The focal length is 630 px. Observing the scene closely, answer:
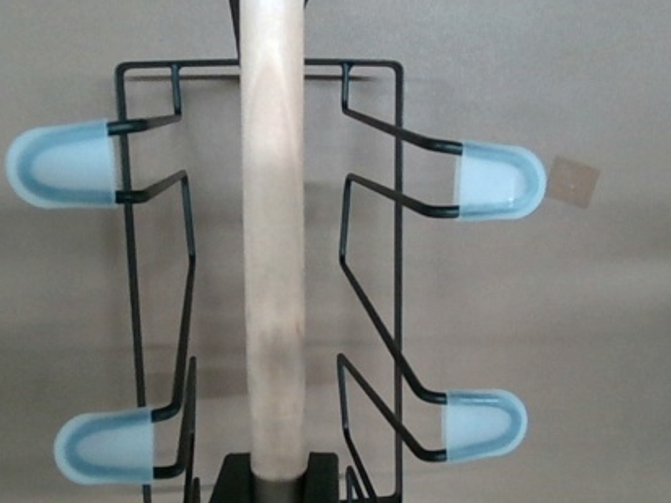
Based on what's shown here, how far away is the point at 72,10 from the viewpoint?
0.301m

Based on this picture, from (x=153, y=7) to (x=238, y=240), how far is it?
0.124 meters

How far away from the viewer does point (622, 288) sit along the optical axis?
383mm

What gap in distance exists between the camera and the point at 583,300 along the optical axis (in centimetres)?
38.1

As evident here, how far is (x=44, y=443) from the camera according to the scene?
0.348 m

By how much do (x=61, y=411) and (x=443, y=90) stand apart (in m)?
0.273

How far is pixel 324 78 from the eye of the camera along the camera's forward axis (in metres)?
0.327

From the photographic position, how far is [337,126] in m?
0.334

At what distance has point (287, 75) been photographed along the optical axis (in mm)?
131

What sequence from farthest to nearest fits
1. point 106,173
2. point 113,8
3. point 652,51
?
point 652,51, point 113,8, point 106,173

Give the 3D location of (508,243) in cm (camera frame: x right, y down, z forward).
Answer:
(9.9, -0.5, 36.4)

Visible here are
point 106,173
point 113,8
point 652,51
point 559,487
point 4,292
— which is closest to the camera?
point 106,173

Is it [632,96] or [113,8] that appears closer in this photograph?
[113,8]

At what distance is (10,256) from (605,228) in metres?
0.331

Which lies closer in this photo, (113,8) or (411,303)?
(113,8)

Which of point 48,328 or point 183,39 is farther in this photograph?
point 48,328

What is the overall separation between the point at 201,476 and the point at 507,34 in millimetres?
301

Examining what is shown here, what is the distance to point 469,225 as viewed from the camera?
1.175ft

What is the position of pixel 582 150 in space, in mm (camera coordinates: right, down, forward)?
(139, -57, 359)

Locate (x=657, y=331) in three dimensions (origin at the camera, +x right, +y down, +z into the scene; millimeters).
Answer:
(199, 49, 394)

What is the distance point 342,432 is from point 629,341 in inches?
7.30

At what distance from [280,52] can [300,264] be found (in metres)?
0.045

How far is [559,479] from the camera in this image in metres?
0.407
